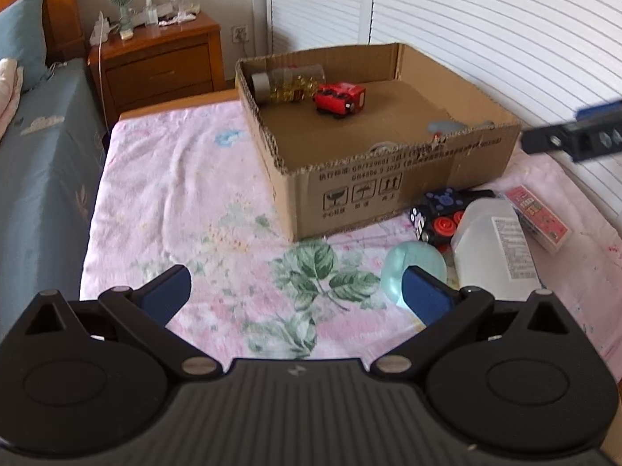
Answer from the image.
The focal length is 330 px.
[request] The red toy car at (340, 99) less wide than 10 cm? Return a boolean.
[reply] True
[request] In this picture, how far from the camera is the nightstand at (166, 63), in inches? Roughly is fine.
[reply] 40 in.
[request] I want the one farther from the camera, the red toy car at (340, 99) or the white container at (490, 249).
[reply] The red toy car.
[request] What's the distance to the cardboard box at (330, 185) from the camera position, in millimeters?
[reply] 239 mm.
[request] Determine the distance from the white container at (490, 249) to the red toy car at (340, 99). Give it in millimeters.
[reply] 248 mm.
